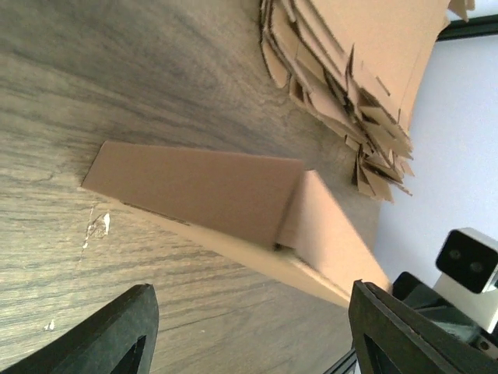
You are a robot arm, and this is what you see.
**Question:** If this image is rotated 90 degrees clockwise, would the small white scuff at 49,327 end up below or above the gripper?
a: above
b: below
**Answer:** a

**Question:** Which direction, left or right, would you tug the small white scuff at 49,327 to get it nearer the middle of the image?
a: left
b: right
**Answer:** b

